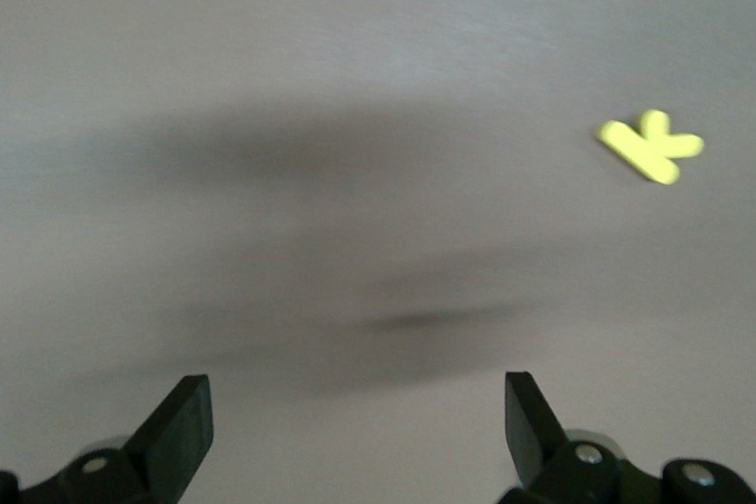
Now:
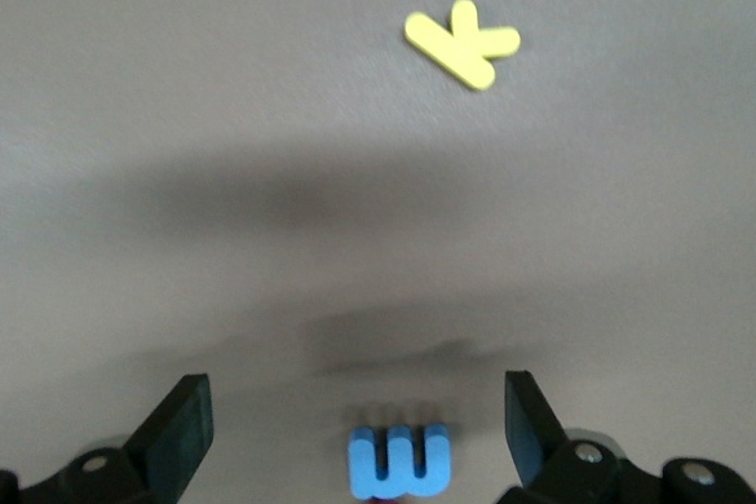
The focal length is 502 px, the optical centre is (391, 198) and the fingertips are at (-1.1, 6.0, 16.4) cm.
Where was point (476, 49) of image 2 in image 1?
[666, 153]
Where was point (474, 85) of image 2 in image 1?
[661, 183]
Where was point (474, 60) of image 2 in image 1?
[664, 162]
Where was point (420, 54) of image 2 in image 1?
[610, 152]
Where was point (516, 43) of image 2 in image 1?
[700, 147]
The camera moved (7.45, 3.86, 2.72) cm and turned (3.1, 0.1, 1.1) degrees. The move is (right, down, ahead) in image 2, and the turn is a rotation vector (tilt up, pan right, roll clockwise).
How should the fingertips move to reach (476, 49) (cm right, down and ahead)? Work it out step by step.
In image 1: (666, 153)
Lens distortion: small
Corrected for the turn = (666, 153) rotated by (-3.1, -0.1, -1.1) degrees = (663, 175)
Shift in x = 663 - 476 = 187 px
Pixels from centre = 663 - 391 = 272 px
Depth = (focal length * move right - pixels from centre * move ahead) / shift = (502 * 7.45 - 272 * 2.72) / 187 = (3739.9 - 739.84) / 187 = 3000.06 / 187 = 16.0 cm
Right of the camera = (x - centre x) * depth / focal length = (476 - 391) * 16.0 / 502 = 2.7 cm
Down from the camera = (y - centre y) * depth / focal length = (49 - 198) * 16.0 / 502 = -4.7 cm
Offset = (right, down, depth) - fingertips = (2.7, -4.7, 16.0) - (-1.1, 6.0, 16.4) = (3.8, -10.7, -0.4) cm
If I closed now, would that point be between the fingertips? no
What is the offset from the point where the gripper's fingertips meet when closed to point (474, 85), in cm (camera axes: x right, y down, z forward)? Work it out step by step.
In image 1: (661, 183)
Lens distortion: small
Corrected for the turn = (661, 183) rotated by (-3.1, -0.1, -1.1) degrees = (660, 205)
Shift in x = 660 - 474 = 186 px
Pixels from centre = 660 - 391 = 269 px
Depth = (focal length * move right - pixels from centre * move ahead) / shift = (502 * 7.45 - 269 * 2.72) / 186 = (3739.9 - 731.68) / 186 = 3008.22 / 186 = 16.2 cm
Right of the camera = (x - centre x) * depth / focal length = (474 - 391) * 16.2 / 502 = 2.7 cm
Down from the camera = (y - centre y) * depth / focal length = (85 - 198) * 16.2 / 502 = -3.6 cm
Offset = (right, down, depth) - fingertips = (2.7, -3.6, 16.2) - (-1.1, 6.0, 16.4) = (3.8, -9.6, -0.2) cm
If I closed now, would that point be between the fingertips? no
